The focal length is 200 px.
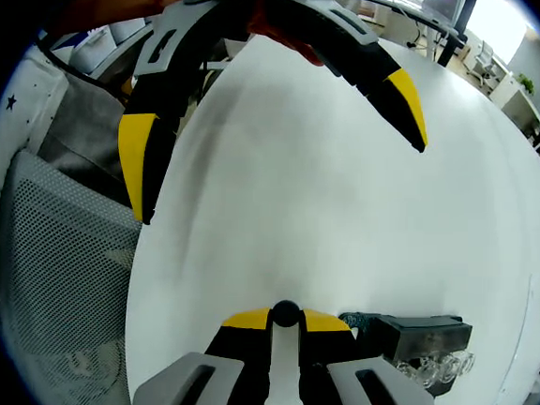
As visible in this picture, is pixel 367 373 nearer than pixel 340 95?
Yes

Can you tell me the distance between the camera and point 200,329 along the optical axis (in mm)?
127

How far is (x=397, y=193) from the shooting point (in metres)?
0.152

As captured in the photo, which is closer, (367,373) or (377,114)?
(367,373)

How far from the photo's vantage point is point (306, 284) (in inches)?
5.28

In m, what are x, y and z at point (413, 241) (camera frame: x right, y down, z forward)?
(0.123, 0.032, 0.136)

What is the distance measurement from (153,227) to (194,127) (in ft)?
0.364

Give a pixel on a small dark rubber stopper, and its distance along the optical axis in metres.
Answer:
[284,310], 0.113 metres

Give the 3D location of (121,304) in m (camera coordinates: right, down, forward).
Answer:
(-0.161, 0.104, 0.146)

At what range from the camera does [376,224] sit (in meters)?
0.144

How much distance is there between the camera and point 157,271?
5.71 inches

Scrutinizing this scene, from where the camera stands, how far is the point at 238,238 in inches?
5.89

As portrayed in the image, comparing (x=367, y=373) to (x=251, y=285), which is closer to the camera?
(x=367, y=373)

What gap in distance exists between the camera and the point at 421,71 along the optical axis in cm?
22.6

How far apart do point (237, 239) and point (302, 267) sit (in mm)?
53

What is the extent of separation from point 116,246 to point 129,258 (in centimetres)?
2.0

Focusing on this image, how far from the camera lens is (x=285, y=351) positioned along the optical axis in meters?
0.117

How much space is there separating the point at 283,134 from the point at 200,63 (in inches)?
4.22
